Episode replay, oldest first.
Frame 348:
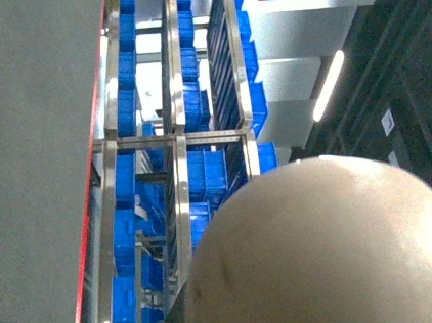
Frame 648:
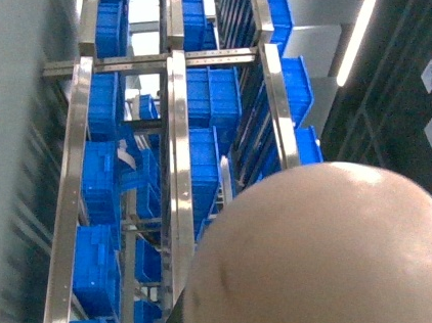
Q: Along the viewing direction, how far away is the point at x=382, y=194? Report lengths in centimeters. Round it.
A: 8 cm.
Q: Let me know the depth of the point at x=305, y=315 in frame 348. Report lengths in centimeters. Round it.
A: 7 cm.
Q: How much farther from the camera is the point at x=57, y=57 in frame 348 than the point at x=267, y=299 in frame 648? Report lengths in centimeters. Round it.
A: 55 cm.
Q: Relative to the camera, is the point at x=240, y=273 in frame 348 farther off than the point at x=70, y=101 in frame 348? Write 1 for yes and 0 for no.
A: 0
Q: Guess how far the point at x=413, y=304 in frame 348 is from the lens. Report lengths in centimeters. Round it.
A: 7 cm.
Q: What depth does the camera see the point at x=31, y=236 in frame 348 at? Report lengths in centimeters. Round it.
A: 45 cm.
